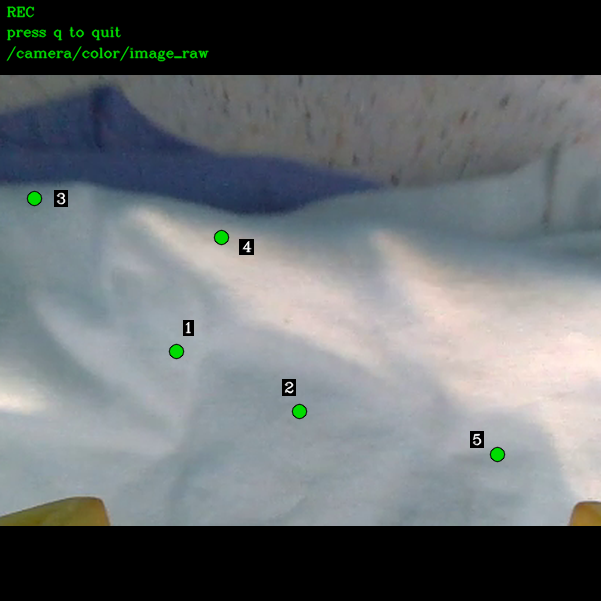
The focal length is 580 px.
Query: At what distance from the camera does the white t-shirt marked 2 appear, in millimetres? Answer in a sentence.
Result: From the lens, the white t-shirt marked 2 is about 145 mm away.
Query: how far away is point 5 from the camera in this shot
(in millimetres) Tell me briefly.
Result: Looking through the camera, point 5 is about 148 mm away.
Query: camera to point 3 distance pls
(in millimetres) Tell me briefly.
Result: Looking through the camera, point 3 is about 141 mm away.
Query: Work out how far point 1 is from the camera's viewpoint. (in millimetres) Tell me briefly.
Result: Judging by eye, point 1 is 144 mm from the camera.
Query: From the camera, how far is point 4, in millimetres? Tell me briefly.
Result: Along the camera's viewing axis, point 4 is 136 mm out.
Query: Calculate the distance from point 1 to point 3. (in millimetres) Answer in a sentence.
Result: The real-world distance between point 1 and point 3 is approximately 50 mm.
